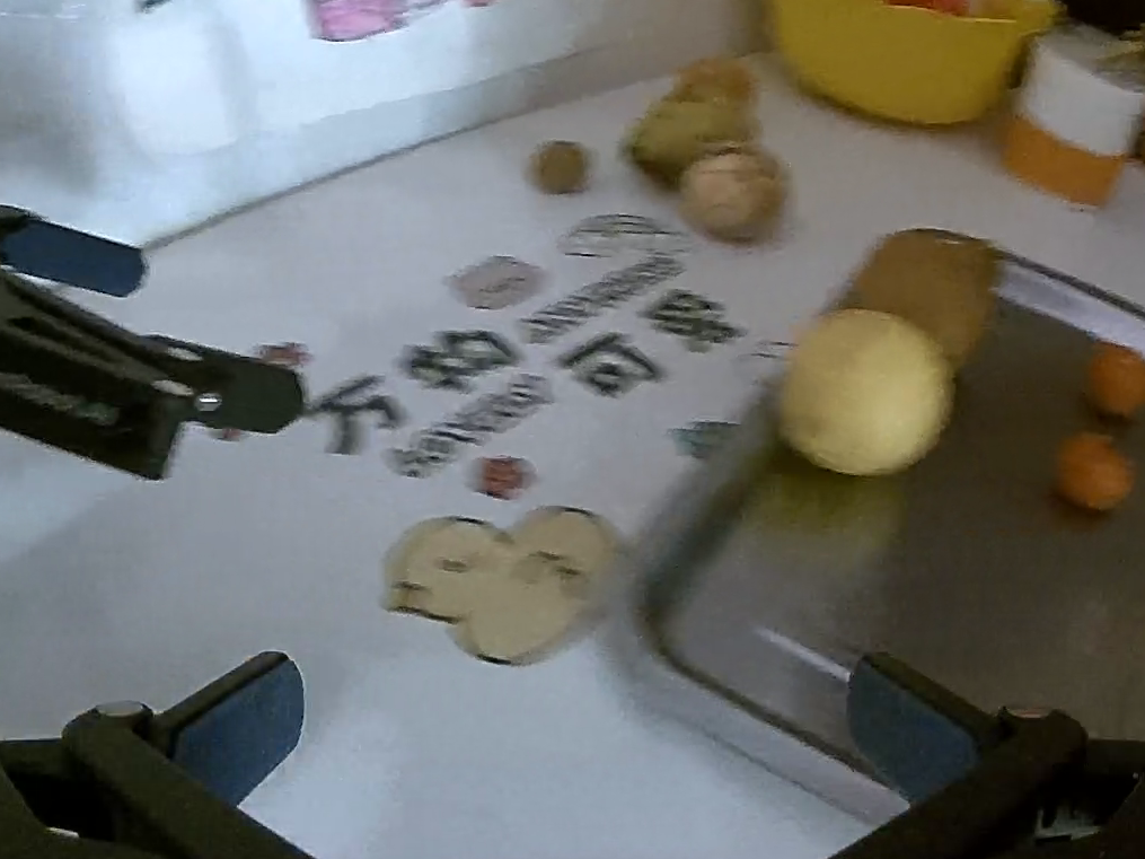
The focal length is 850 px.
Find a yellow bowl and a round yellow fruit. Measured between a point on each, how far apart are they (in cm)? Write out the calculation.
Yellow bowl: at (906, 63), depth ≈ 45.0 cm
Round yellow fruit: at (869, 385), depth ≈ 26.4 cm
Gap in the image plane ≈ 24.4 cm
Depth gap = 45.0 - 26.4 = 18.6 cm
Total distance = √(gap in the image plane² + depth gap²) = √(24.4² + 18.6²) = 30.7 cm
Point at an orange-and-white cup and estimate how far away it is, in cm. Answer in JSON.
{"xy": [1082, 110], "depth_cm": 40.8}
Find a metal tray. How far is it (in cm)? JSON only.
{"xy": [775, 573], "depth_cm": 26.4}
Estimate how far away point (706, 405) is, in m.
0.317
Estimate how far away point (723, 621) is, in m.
0.252
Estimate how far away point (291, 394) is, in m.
0.224
